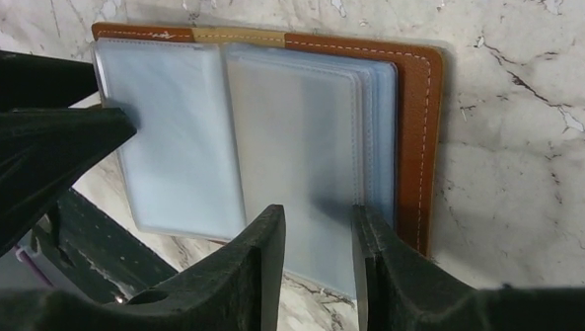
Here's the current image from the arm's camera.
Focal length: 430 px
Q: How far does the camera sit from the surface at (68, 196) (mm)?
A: Approximately 351 millimeters.
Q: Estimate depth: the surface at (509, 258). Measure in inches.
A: Roughly 5.2 inches from the viewpoint.
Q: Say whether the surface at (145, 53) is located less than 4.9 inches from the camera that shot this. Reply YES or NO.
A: NO
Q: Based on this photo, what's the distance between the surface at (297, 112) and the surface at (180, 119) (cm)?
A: 5.9 centimeters
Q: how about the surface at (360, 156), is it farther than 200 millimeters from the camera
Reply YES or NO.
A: NO
